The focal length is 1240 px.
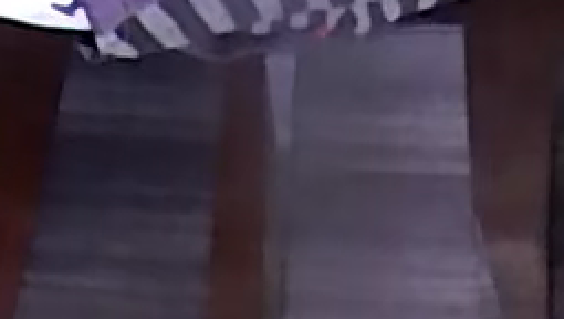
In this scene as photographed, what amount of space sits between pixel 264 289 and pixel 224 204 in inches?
1.73

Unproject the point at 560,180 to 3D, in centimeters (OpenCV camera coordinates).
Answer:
(12.0, 1.0, 55.4)

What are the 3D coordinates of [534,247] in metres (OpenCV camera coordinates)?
(0.104, 0.036, 0.525)

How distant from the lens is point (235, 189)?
0.54m

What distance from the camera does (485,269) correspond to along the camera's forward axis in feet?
1.68

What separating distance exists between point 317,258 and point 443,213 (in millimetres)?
56

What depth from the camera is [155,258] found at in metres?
0.52

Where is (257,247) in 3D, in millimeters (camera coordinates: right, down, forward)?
(-10, 37, 525)

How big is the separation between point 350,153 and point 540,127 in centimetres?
8.6

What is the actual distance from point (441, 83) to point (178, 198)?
12.9 cm

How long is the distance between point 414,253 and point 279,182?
0.07 meters

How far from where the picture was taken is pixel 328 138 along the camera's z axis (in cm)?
55.5

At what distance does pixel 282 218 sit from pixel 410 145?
6.6 centimetres

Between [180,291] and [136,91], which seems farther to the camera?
[136,91]

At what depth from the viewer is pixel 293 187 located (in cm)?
54.2

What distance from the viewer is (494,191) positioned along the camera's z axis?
535mm

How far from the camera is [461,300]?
0.50 meters

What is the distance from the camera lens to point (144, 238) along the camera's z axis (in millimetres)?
528

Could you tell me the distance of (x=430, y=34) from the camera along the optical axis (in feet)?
1.89

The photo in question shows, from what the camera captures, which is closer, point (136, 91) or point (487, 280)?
point (487, 280)
